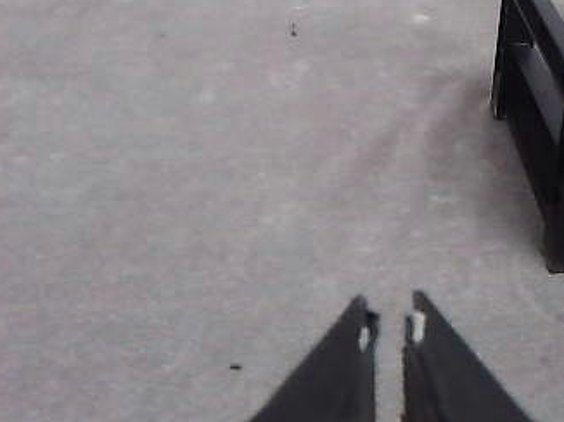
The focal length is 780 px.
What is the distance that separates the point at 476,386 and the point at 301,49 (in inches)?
14.44

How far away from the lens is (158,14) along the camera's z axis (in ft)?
1.610

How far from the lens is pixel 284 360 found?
0.268 m

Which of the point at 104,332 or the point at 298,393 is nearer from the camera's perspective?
the point at 298,393

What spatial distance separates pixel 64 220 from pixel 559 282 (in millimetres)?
198

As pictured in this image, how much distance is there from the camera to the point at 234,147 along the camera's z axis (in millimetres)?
370

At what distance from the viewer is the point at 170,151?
371 millimetres

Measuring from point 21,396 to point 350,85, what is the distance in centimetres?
22.0

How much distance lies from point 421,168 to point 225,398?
0.460 ft

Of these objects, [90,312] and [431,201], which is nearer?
[90,312]

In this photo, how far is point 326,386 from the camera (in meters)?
0.096

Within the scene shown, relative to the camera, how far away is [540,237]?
304 mm

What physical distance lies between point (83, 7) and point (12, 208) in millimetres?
201

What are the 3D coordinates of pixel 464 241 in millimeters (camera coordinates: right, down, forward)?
(72, 12, 306)

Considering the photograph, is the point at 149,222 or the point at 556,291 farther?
the point at 149,222

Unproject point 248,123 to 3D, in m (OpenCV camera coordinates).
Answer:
(-0.016, -0.043, 0.386)

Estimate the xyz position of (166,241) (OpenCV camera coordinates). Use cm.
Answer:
(-4.4, 1.1, 32.1)

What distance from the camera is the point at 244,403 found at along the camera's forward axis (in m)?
0.257

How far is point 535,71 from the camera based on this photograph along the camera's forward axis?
0.324 m

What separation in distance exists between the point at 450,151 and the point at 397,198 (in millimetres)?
43

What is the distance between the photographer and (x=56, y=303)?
0.300 meters

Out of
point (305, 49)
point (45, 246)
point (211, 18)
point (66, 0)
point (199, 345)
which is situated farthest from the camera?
point (66, 0)

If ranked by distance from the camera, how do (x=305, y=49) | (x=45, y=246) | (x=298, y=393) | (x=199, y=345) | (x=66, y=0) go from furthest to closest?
(x=66, y=0), (x=305, y=49), (x=45, y=246), (x=199, y=345), (x=298, y=393)
